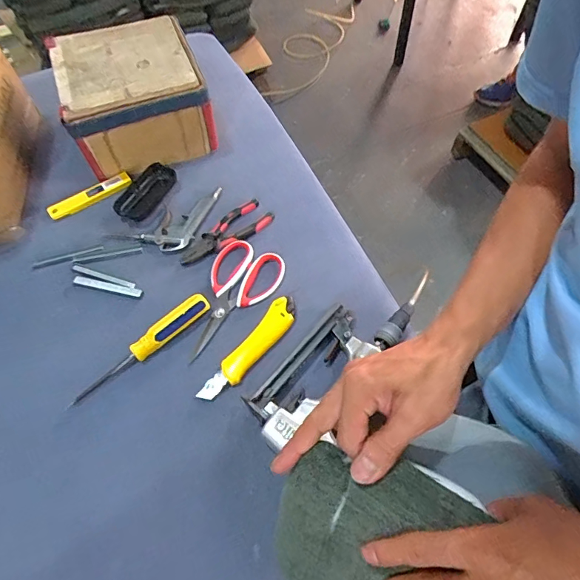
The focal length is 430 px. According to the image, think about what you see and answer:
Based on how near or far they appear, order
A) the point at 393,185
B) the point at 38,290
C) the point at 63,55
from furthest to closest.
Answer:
the point at 393,185 → the point at 63,55 → the point at 38,290

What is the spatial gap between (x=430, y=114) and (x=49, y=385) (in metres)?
1.871

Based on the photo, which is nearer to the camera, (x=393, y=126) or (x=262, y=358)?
(x=262, y=358)

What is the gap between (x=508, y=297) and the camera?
0.339 metres

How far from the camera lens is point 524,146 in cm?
169.2

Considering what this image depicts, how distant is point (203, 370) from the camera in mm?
549

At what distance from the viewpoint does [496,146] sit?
169.4 centimetres

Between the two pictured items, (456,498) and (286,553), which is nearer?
(456,498)

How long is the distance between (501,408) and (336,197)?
4.577ft

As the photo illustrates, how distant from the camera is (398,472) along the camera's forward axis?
0.313m

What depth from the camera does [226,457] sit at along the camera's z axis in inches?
19.66

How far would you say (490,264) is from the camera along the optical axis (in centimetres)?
34.6

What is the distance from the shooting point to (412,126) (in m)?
1.873

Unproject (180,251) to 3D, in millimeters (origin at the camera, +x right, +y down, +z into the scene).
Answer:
(-163, -57, 638)

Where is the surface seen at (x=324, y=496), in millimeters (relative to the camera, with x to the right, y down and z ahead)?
(26, 156, 328)

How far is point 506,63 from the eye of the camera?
2.011 m

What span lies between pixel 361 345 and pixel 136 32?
636 millimetres

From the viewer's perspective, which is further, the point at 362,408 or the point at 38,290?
the point at 38,290

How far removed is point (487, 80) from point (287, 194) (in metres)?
1.779

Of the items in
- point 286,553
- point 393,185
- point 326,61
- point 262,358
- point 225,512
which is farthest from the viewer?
point 326,61

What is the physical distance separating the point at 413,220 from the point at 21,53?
2.104 meters

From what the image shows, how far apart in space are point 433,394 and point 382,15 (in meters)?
2.395

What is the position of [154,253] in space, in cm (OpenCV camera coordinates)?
(-20.2, -5.5, 63.9)
